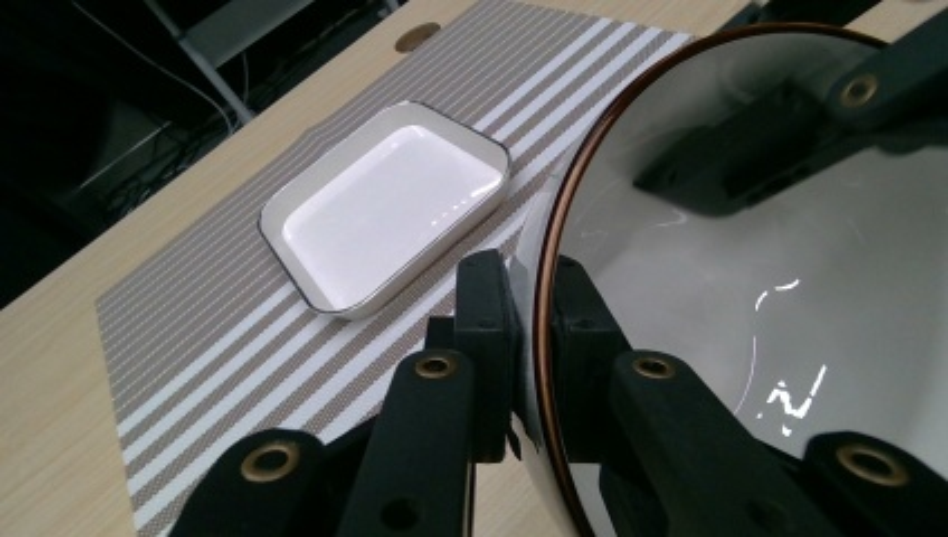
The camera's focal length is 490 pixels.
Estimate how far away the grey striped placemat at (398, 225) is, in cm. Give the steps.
True size ≈ 44.7 cm
Edges: (123, 446), (644, 28)
Size in the image = √((644 − 123)² + (446 − 28)²) = 668 px
Depth = focal length × true size ÷ size in the image = 490 × 44.7 ÷ 668 = 32.8 cm
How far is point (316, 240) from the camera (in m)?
0.339
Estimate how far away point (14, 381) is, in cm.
37.1
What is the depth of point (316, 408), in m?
0.257
